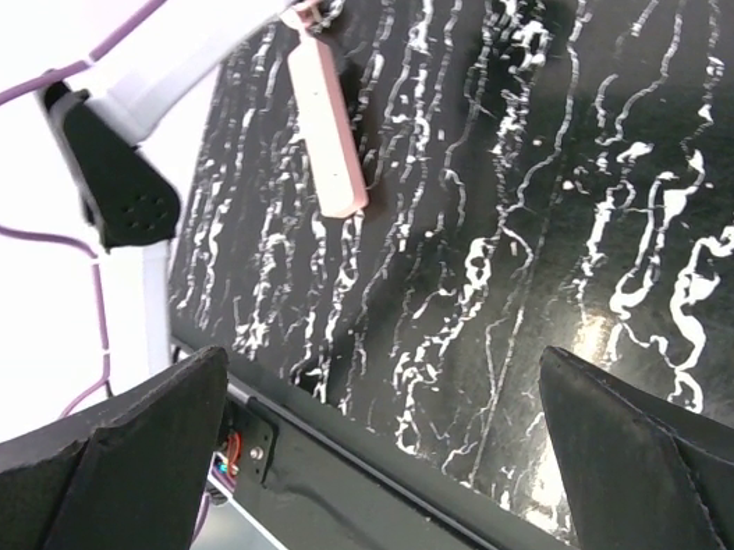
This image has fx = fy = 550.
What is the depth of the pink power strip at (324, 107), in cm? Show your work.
Real size ≈ 5.3 cm
Opposite edges: (299, 113), (345, 102)
Apparent size = √((345 − 299)² + (113 − 102)²) = 47 px
Distance = focal length × real size ÷ apparent size = 550 × 5.3 ÷ 47 = 62.0 cm
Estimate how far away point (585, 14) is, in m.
0.432
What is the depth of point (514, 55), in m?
0.472
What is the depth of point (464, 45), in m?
0.510
